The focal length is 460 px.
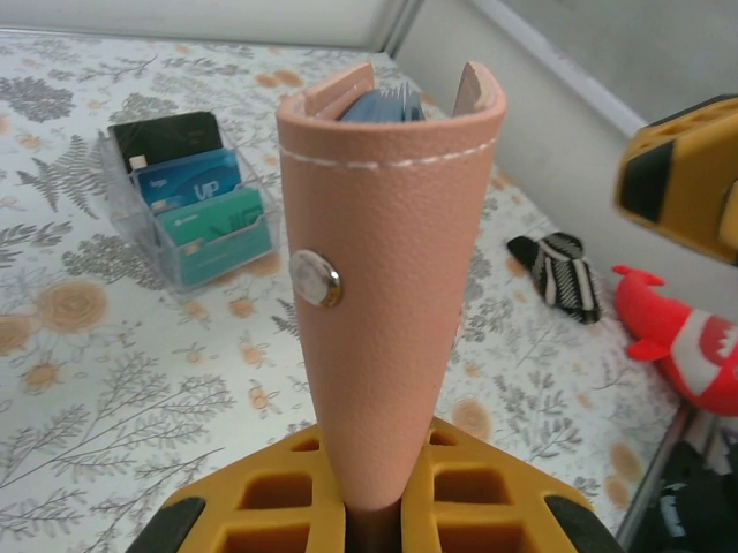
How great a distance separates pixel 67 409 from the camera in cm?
27.3

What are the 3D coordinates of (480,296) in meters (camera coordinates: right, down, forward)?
(0.130, 0.022, 0.508)

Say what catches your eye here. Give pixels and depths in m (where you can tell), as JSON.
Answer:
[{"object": "round metal snap", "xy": [314, 280], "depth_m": 0.048}, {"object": "clear plastic stand", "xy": [121, 190]}]

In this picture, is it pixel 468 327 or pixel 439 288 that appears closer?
pixel 439 288

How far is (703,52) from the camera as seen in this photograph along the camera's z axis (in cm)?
58.6

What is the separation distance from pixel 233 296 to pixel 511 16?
674mm

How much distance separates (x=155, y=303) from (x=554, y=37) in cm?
70.7

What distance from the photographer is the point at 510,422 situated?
16.32 inches

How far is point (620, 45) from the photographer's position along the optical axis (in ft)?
2.12

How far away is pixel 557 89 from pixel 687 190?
670mm

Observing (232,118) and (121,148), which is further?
(232,118)

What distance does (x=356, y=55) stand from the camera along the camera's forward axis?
0.76 m

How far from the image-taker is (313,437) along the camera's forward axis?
0.08 metres

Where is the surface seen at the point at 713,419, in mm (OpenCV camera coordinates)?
(430, 177, 554)

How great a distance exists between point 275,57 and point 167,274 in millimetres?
428

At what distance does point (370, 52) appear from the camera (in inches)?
31.26

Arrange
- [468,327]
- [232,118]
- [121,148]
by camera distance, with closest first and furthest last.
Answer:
[121,148] < [468,327] < [232,118]

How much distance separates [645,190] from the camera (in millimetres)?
145
